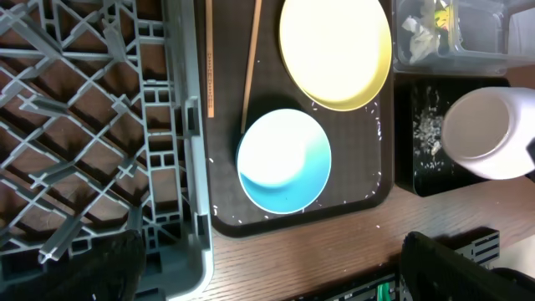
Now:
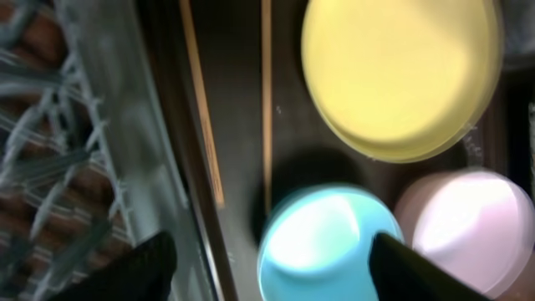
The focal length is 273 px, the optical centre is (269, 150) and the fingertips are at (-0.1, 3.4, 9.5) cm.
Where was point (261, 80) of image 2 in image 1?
[250, 39]
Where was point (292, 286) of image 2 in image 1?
[261, 193]
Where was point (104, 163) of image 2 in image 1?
[137, 65]
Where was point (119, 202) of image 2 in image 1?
[141, 96]
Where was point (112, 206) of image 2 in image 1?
[135, 98]
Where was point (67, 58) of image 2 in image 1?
out of view
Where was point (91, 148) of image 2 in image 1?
[129, 51]
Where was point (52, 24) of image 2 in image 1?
out of view
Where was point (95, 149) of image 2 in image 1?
[132, 53]
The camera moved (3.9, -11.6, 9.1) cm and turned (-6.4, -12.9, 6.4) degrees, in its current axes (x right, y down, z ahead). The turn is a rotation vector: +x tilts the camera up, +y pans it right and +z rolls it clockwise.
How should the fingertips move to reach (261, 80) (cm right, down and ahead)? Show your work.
In image 1: (250, 39)
Lens distortion: small
Without the rotation = (250, 39) rotated by (6.4, 12.9, -6.4) degrees = (298, 0)
Parallax in y = 0 − 80 = -80 px
Pixels from centre = 0 − 150 = -150 px
Depth = (focal length × move down − pixels from centre × move ahead) / parallax = (273 × (-11.6) − (-150) × 9.1) / (-80) = (-3166.8 − (-1365)) / (-80) = -1801.8 / (-80) = 22.5 cm
Right of the camera = (x − centre x) × depth / focal length = (261 − 269) × 22.5 / 273 = -0.7 cm
Down from the camera = (y − centre y) × depth / focal length = (80 − 150) × 22.5 / 273 = -5.8 cm
Offset = (right, down, depth) − fingertips = (-0.7, -5.8, 22.5) − (-0.1, 3.4, 9.5) = (-0.6, -9.2, 13.0) cm
Between the fingers? no
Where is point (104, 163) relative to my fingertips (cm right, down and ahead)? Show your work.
In image 1: (137, 65)
Lens distortion: small
Without the rotation = (137, 65) rotated by (6.4, 12.9, -6.4) degrees = (193, 50)
Parallax in y = 50 − 163 = -113 px
Pixels from centre = 50 − 150 = -100 px
Depth = (focal length × move down − pixels from centre × move ahead) / parallax = (273 × (-11.6) − (-100) × 9.1) / (-113) = (-3166.8 − (-910)) / (-113) = -2256.8 / (-113) = 20.0 cm
Right of the camera = (x − centre x) × depth / focal length = (104 − 269) × 20.0 / 273 = -12.1 cm
Down from the camera = (y − centre y) × depth / focal length = (163 − 150) × 20.0 / 273 = 1.0 cm
Offset = (right, down, depth) − fingertips = (-12.1, 1.0, 20.0) − (-0.1, 3.4, 9.5) = (-12.0, -2.4, 10.5) cm
Between the fingers? no
